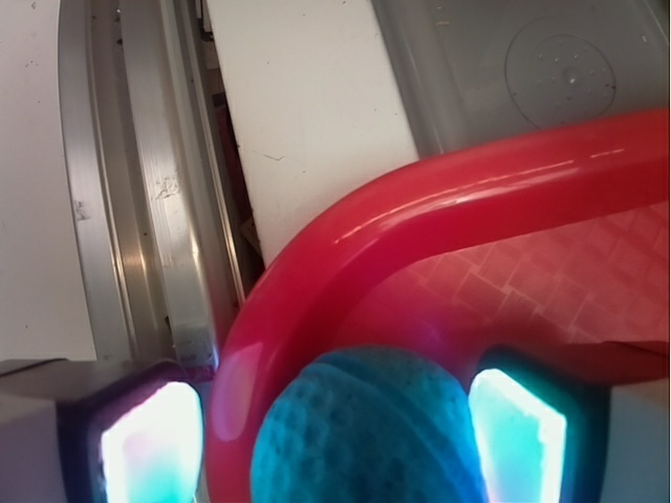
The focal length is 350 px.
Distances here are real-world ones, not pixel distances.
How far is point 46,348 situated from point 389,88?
131 millimetres

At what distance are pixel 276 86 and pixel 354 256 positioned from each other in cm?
5.7

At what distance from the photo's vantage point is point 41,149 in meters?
0.111

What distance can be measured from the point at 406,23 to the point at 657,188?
73 millimetres

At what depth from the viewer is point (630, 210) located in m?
0.073

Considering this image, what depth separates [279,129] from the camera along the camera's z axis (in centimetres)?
9.1

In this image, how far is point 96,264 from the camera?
0.240ft

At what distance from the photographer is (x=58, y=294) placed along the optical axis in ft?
0.349

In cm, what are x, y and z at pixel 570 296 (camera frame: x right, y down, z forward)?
(5.6, 0.9, 7.4)

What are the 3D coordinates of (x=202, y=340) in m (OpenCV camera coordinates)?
(-0.024, 0.017, 0.071)

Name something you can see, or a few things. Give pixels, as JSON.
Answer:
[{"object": "ball", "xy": [368, 430]}]

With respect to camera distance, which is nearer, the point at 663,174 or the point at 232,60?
the point at 663,174

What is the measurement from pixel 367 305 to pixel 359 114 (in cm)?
5.0

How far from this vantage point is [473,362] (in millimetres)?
75

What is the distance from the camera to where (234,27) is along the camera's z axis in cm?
9.4

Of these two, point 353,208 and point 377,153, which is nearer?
point 353,208

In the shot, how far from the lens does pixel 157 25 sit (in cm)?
8.0
